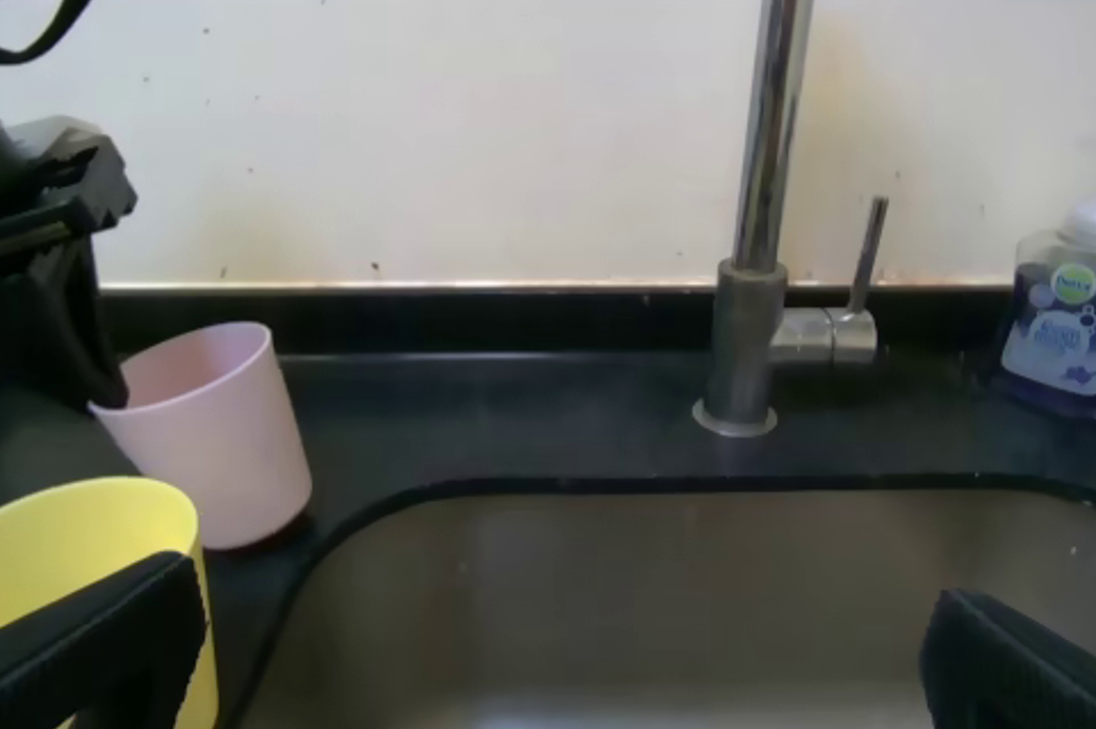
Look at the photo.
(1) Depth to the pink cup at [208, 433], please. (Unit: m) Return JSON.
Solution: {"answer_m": 0.292}
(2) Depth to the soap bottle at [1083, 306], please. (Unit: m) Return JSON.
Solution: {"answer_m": 0.426}
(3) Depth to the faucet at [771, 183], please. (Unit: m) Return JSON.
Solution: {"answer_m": 0.377}
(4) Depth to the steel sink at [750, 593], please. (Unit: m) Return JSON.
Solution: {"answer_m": 0.416}
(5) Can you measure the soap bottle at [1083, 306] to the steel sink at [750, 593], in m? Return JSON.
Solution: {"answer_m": 0.253}
